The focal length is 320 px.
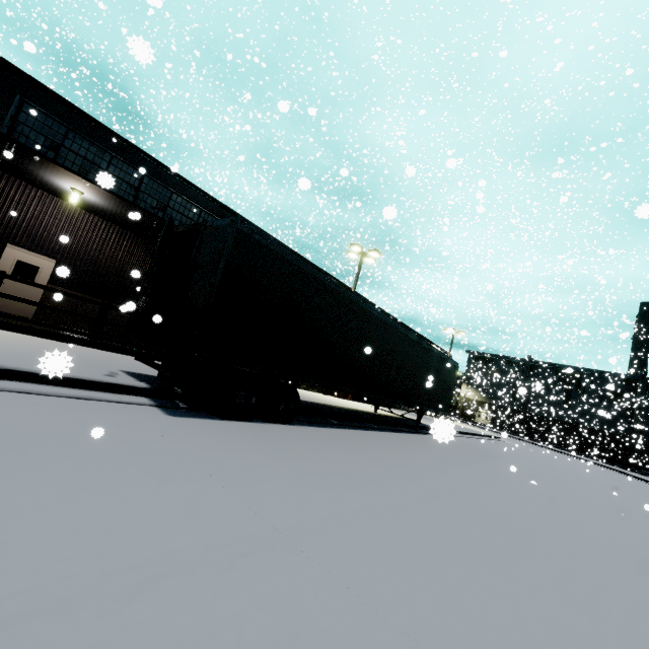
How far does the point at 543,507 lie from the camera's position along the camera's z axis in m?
6.71

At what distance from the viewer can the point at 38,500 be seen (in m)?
2.32

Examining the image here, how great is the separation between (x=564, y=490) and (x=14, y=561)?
12.7 m

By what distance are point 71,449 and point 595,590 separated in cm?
560

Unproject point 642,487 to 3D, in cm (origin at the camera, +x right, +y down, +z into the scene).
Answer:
(1973, 1010, 2014)

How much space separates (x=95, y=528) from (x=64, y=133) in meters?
14.7

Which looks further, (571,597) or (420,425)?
(420,425)

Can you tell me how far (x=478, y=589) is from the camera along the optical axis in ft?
9.15

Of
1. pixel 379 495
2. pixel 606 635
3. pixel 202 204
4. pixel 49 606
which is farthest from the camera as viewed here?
pixel 202 204

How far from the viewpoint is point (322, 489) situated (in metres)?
4.14

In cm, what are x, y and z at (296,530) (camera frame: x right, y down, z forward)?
(-25, 187, 294)

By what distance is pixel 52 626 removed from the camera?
1461mm

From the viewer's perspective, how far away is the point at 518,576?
3.23 m

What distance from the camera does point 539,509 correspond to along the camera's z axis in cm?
646

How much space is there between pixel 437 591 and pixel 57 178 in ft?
48.6

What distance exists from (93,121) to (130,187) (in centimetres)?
235

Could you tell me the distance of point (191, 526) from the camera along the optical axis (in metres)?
2.52

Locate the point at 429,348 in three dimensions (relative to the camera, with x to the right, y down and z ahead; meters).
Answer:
(4.60, 1.05, 14.23)

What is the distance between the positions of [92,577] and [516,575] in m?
3.69

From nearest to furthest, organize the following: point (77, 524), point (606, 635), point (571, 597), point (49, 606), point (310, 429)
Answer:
point (49, 606)
point (77, 524)
point (606, 635)
point (571, 597)
point (310, 429)

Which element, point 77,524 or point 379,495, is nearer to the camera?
point 77,524

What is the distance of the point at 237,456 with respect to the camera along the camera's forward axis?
4480mm

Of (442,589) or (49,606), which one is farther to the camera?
(442,589)
